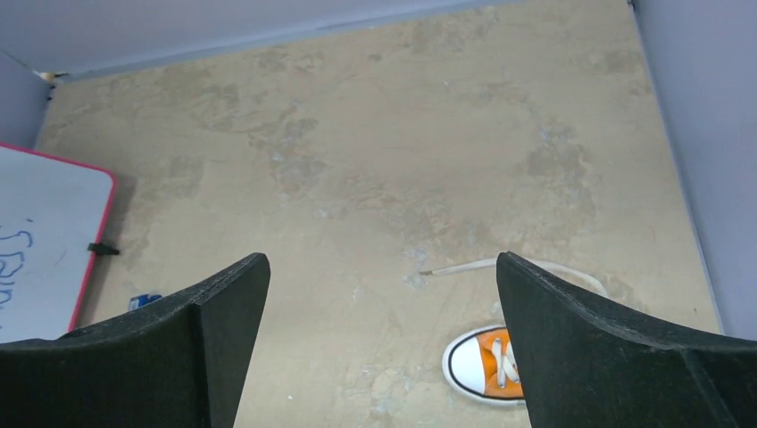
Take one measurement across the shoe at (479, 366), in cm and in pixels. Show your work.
True size ≈ 8.2 cm
Edges: (470, 331), (489, 404)
Size in pixels = sqrt((489 - 470)^2 + (404 - 331)^2) = 75 px
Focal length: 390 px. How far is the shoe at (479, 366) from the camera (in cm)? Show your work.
Depth = focal length * true size / size in pixels = 390 * 8.2 / 75 = 42.6 cm
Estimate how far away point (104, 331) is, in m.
0.076
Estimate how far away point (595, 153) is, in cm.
53.0
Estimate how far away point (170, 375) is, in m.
0.082
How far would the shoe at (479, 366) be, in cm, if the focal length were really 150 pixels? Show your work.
Depth = focal length * true size / size in pixels = 150 * 8.2 / 75 = 16.4 cm
